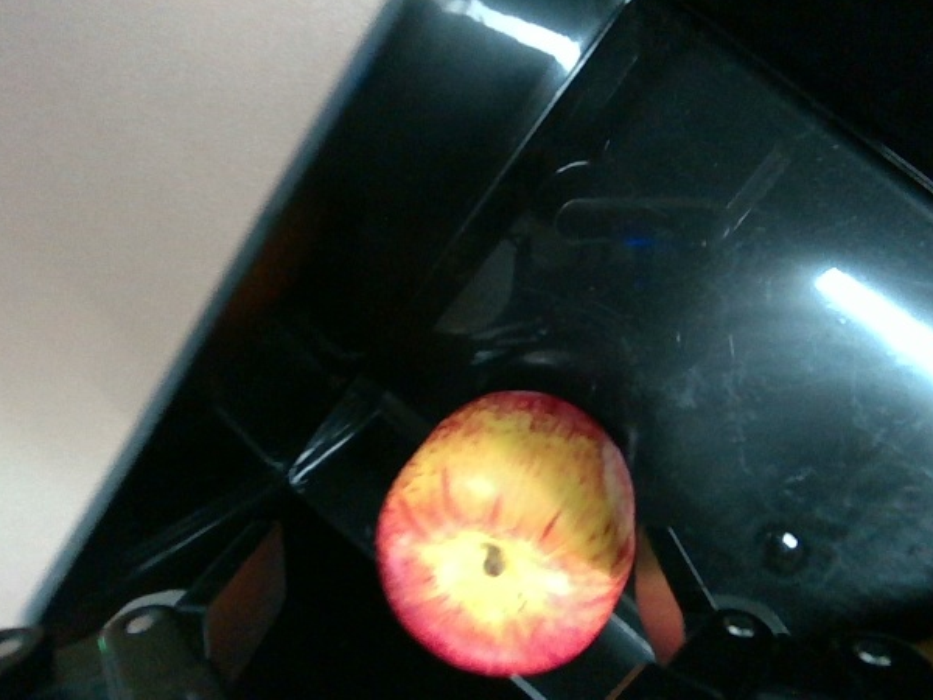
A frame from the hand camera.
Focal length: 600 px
For alignment with the apple near (504,535), the direction of travel is right.
To aim directly at the apple near (504,535), the end effector must shift, in its own camera frame, up.
